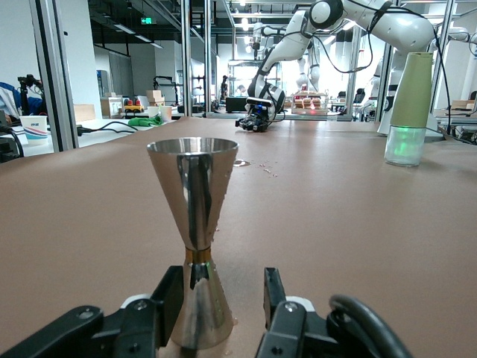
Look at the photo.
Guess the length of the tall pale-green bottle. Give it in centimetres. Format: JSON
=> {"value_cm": 22.9}
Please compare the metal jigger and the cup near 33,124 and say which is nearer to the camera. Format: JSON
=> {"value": "metal jigger"}
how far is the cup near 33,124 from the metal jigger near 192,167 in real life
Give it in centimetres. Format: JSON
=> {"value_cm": 97.7}
